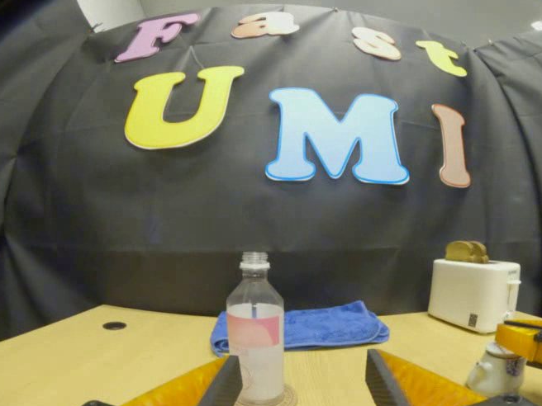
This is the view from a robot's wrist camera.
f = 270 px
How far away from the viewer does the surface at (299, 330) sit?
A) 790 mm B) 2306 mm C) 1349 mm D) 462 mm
D
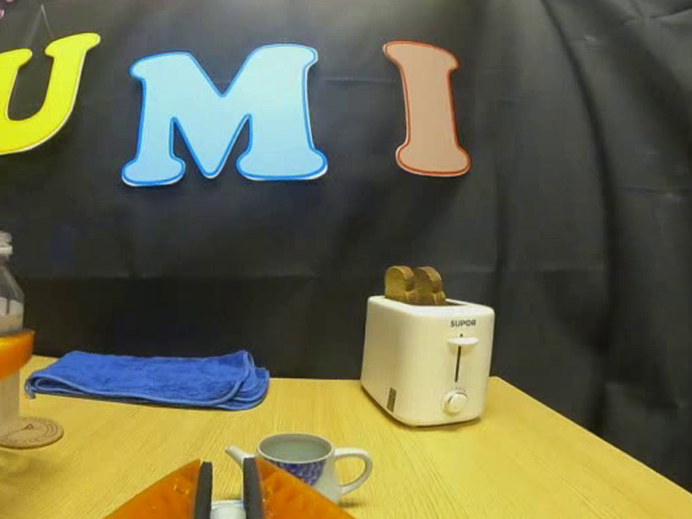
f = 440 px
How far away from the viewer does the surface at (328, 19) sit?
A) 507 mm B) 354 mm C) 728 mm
C
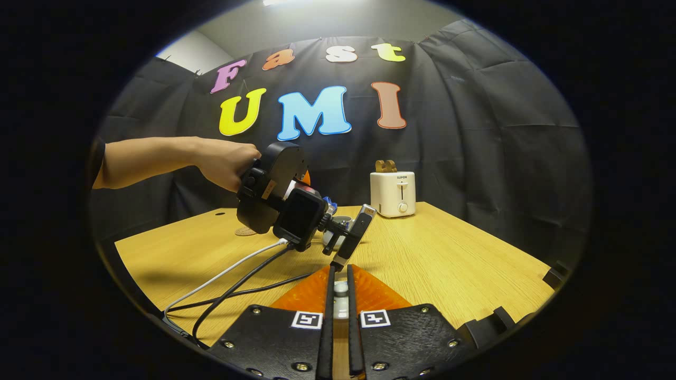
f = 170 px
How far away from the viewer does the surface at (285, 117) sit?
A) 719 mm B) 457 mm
A
